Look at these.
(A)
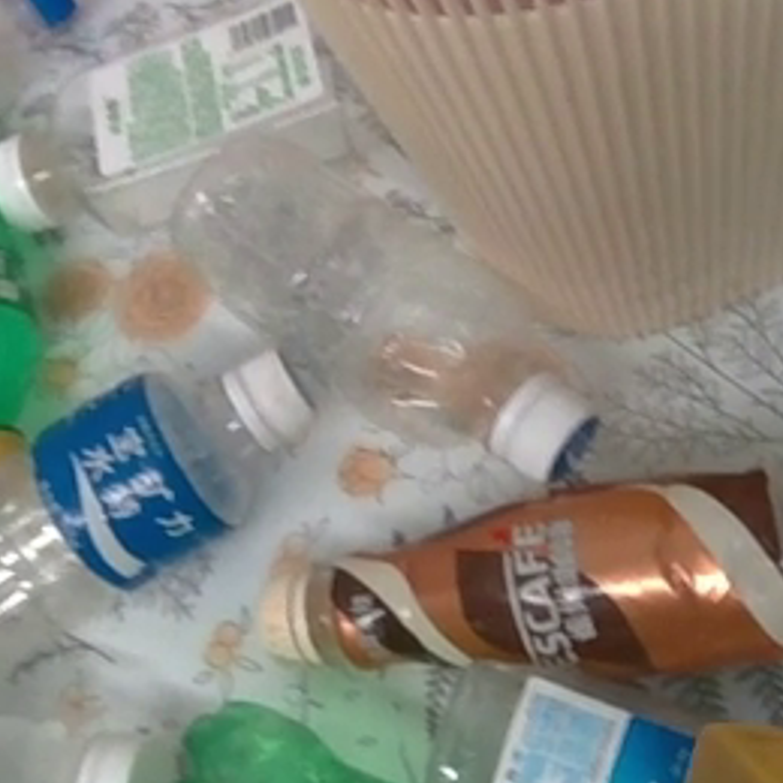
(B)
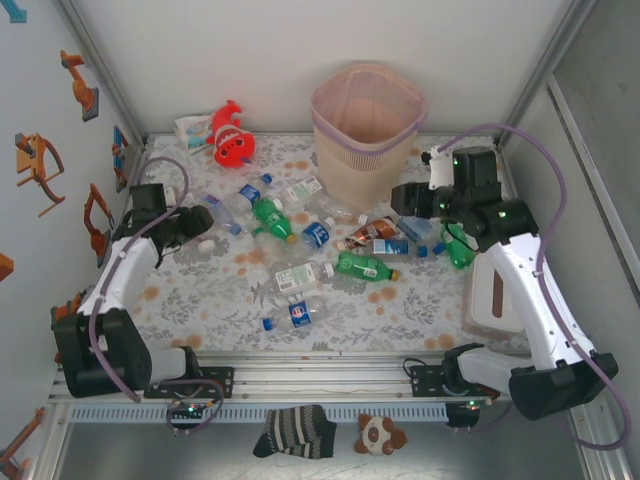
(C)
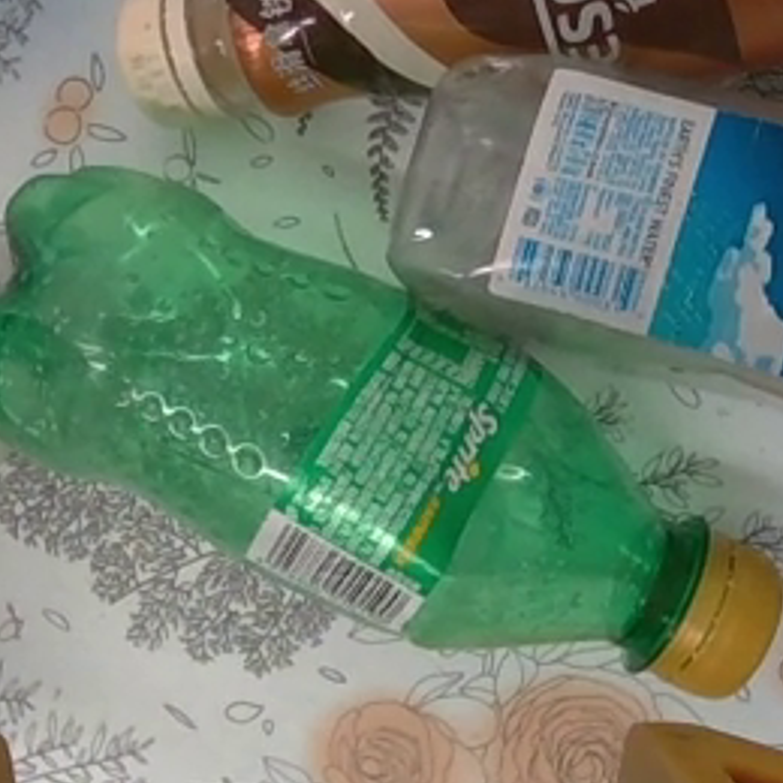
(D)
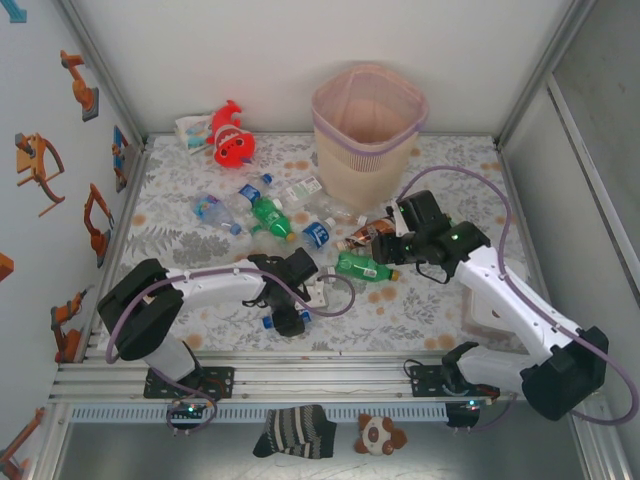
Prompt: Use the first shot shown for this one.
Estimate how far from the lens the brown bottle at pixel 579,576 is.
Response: about 32 cm

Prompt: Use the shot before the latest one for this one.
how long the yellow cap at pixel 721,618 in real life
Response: about 3 cm

